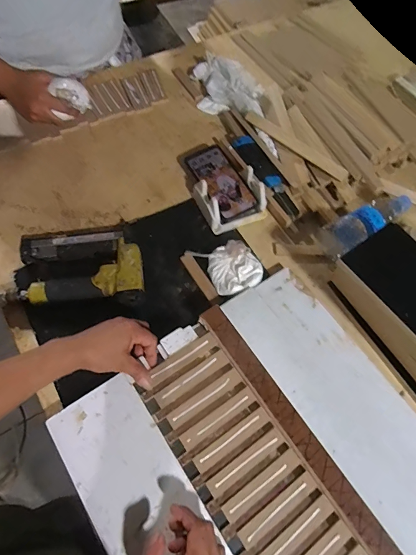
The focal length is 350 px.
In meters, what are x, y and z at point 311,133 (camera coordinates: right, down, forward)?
(0.199, -0.277, 0.678)

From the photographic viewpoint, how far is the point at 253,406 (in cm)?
47.7

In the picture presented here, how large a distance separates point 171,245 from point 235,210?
0.427 feet

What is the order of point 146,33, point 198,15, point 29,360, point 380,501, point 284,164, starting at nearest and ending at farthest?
point 29,360 < point 380,501 < point 284,164 < point 146,33 < point 198,15

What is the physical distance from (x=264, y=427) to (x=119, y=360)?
0.692 ft

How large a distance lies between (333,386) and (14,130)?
0.757 metres

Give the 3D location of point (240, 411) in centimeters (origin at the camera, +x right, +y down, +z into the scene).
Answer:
(4.3, 18.0, 47.2)

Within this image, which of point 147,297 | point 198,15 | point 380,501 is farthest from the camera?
point 198,15

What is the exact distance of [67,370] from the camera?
1.321 feet

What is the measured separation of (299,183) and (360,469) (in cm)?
45.8

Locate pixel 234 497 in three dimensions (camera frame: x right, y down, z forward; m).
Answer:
(0.032, 0.268, 0.427)

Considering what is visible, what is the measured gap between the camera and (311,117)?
0.687 meters

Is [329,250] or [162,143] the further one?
[162,143]

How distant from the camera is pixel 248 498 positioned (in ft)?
1.405

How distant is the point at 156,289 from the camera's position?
585 millimetres

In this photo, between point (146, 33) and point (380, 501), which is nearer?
point (380, 501)

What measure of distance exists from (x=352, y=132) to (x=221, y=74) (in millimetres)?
307

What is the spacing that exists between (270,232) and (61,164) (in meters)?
0.415

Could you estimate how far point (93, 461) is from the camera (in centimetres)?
44.9

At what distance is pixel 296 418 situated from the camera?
46.2 cm

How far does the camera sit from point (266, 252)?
62.9 cm

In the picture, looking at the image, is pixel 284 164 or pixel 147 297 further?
pixel 284 164

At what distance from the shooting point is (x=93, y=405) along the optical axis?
1.571 feet
